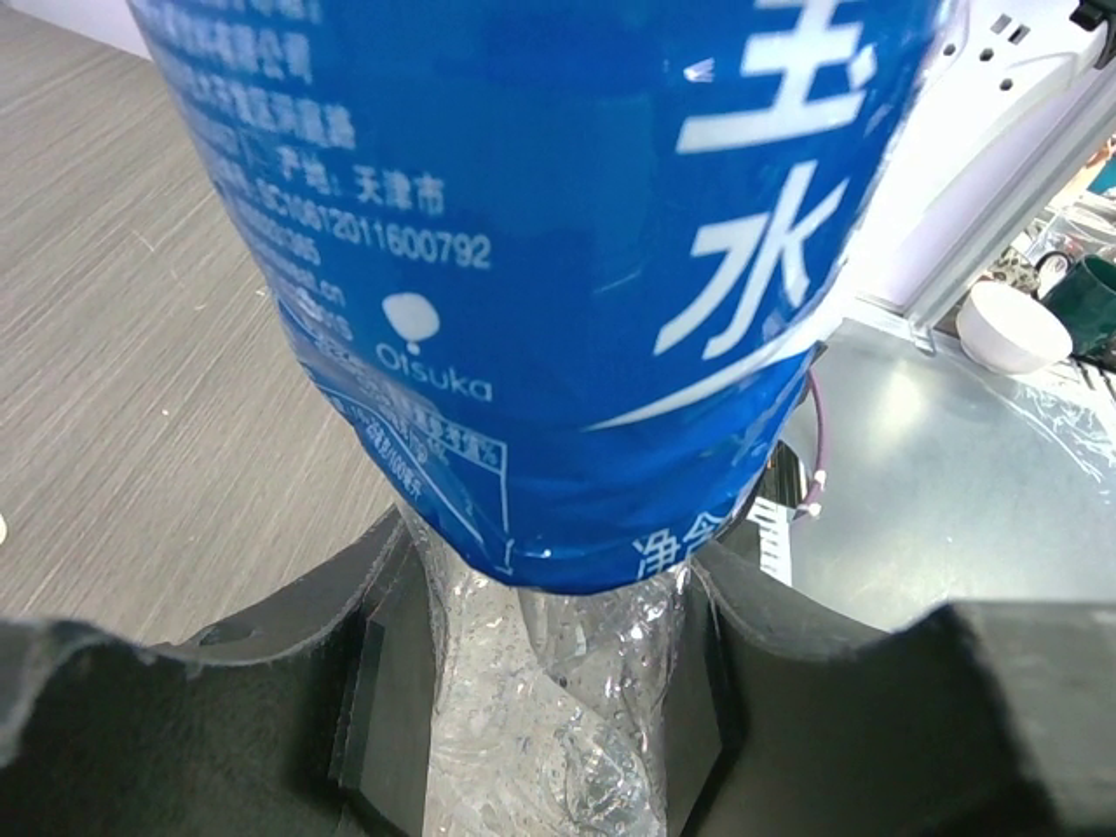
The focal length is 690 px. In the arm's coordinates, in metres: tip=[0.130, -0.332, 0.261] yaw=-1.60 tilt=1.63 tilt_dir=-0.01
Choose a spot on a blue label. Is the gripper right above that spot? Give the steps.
Blue label: pixel (544, 227)
Where the gripper would land: (417, 802)
Offset right in the picture ≈ -0.024 m (measured parallel to the ground, though from here the point appears right of the landing spot)
Offset up in the picture ≈ -0.047 m (measured parallel to the ground, though from here the point appears above the landing spot)
Picture right, in the arm's axes = (cos(yaw), sin(yaw)) = (cos(-1.60), sin(-1.60)) = (-0.029, -1.000)
Picture up, in the arm's axes = (-sin(yaw), cos(yaw)) = (1.000, -0.029)
Move = offset right × picture right + offset up × picture up = -0.024 × (-0.029, -1.000) + (-0.047) × (1.000, -0.029) = (-0.046, 0.025) m
New position = tip + move = (0.130, -0.332) + (-0.046, 0.025) = (0.084, -0.307) m
Length of the move = √((-0.046)² + 0.025²) = 0.052 m
Lined up (within 0.02 m)? 0.052 ≥ 0.02, so no
